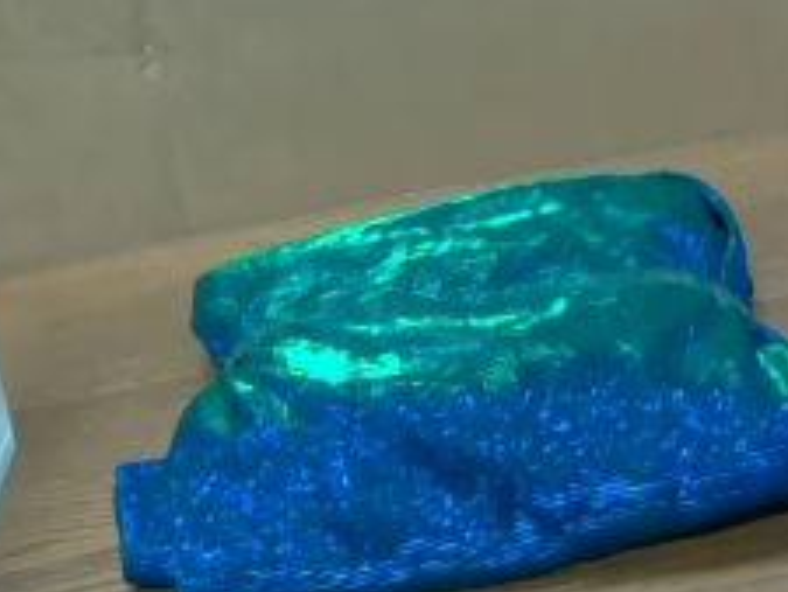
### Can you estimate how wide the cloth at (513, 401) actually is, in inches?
8.9 inches

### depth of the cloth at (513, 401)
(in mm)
371 millimeters

